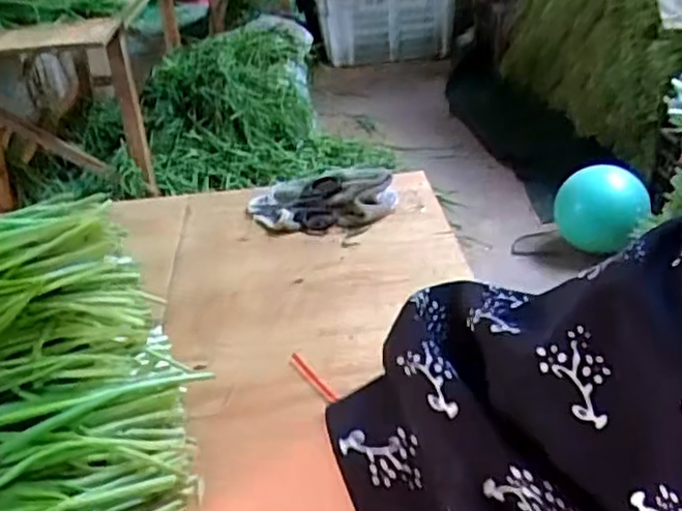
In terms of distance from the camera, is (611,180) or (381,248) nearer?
(381,248)

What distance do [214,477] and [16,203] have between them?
1641mm

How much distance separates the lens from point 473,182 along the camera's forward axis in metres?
2.463

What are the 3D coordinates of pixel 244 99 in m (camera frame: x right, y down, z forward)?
(-0.304, -0.491, 2.224)

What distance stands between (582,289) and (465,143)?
104.05 inches

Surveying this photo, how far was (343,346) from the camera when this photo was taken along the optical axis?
62.1 cm

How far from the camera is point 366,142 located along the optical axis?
2.934 meters

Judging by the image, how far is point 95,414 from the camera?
500mm

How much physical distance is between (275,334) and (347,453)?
1.391ft

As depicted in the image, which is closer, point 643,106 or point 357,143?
point 643,106

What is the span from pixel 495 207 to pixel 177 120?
1019 mm

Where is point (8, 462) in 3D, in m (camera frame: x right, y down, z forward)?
(-0.214, 0.133, 0.454)

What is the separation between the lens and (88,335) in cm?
53.1

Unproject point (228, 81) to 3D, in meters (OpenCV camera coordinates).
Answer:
(-0.362, -0.560, 2.263)

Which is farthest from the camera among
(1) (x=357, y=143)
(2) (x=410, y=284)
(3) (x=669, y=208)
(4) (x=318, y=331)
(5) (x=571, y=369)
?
(1) (x=357, y=143)

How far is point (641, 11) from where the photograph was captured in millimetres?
2412

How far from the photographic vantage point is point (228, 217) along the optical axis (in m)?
0.871

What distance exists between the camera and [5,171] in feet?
6.055

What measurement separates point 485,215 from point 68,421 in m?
1.805

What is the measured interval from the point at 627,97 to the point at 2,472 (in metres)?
2.357

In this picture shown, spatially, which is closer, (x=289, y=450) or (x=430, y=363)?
(x=430, y=363)

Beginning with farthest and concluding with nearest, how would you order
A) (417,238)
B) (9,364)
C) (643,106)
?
(643,106)
(417,238)
(9,364)

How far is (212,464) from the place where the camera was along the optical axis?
0.509 meters
